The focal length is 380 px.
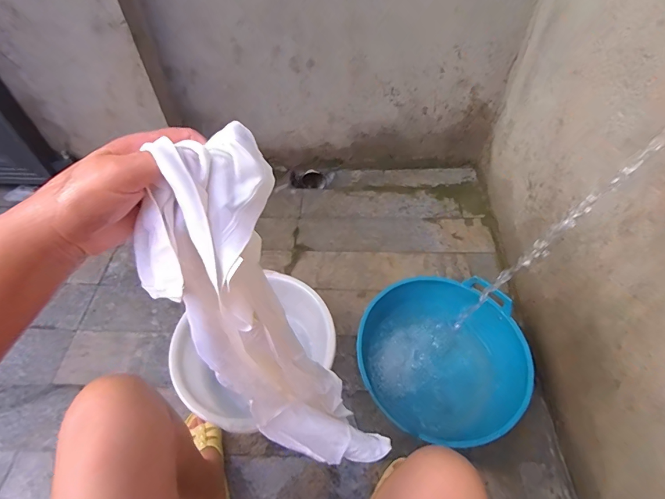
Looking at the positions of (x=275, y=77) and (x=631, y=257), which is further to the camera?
(x=275, y=77)

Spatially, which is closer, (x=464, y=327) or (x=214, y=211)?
(x=214, y=211)

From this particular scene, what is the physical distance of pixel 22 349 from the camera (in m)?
1.059

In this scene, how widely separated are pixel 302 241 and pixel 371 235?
0.781 feet

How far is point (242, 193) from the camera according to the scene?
0.934 feet

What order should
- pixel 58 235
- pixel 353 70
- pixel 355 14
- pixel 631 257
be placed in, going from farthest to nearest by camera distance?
1. pixel 353 70
2. pixel 355 14
3. pixel 631 257
4. pixel 58 235

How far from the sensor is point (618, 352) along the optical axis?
705mm

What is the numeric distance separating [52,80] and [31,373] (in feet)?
2.751

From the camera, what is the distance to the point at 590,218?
784 mm

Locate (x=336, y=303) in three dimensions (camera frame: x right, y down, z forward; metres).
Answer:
(0.015, 0.163, 1.131)

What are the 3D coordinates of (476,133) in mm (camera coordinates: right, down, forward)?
(528, -423, 1361)

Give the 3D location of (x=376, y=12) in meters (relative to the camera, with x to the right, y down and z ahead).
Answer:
(0.127, -0.676, 1.070)

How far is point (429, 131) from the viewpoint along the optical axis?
136.2 cm

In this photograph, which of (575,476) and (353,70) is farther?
(353,70)

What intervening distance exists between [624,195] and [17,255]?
0.873m

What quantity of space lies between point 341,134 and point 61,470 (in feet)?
3.955

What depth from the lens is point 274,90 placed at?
48.93 inches

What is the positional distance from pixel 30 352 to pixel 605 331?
4.686ft

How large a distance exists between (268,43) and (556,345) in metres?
1.154

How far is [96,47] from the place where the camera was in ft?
3.455

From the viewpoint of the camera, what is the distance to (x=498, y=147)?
126.1 cm

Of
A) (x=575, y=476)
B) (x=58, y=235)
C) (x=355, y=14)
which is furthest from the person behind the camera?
(x=355, y=14)

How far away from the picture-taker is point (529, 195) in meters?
1.055
